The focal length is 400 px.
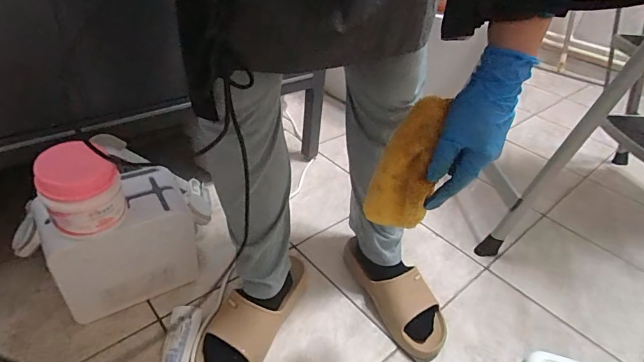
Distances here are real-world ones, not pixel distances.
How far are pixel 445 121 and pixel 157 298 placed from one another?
0.604 meters

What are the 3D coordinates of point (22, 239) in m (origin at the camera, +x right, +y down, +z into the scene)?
(-0.507, 0.099, 0.670)

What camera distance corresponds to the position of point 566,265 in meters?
0.933

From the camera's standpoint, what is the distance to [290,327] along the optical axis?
0.718m

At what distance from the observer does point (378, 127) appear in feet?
1.966

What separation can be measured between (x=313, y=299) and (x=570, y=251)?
0.663 meters

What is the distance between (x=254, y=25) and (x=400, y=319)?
1.759 ft

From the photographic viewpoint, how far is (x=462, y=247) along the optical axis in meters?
0.919

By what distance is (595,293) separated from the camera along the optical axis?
2.840 feet

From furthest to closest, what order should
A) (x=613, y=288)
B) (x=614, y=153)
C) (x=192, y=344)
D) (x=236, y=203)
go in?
(x=614, y=153) > (x=613, y=288) > (x=192, y=344) > (x=236, y=203)

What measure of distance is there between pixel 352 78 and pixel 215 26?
0.826ft

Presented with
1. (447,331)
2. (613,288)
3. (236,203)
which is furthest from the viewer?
(613,288)

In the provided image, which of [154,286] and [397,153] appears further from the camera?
[154,286]

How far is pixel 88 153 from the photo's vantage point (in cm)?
53.5

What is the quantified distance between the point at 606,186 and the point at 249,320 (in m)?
1.186

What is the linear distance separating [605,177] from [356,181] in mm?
1021

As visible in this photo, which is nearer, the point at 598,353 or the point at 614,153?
the point at 598,353

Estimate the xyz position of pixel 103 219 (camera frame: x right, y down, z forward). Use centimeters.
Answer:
(-30.5, 5.3, 55.3)

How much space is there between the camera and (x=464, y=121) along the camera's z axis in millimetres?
386

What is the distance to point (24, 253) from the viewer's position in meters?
0.666

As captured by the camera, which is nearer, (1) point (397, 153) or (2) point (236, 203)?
(1) point (397, 153)

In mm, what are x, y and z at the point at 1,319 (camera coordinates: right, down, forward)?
(-543, 233, 669)

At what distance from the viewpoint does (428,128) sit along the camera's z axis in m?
0.409
